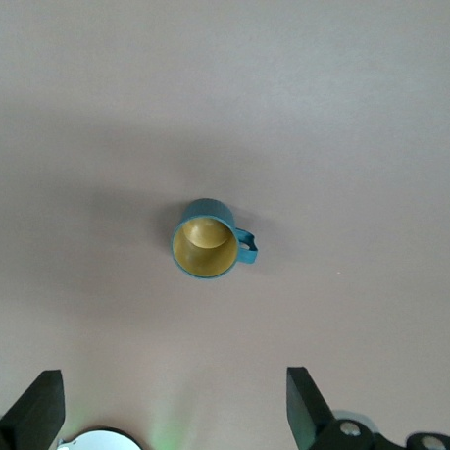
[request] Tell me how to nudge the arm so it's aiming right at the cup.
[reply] 2.6 cm to the right and 0.5 cm up
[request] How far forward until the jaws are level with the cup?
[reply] Roughly 38.0 cm
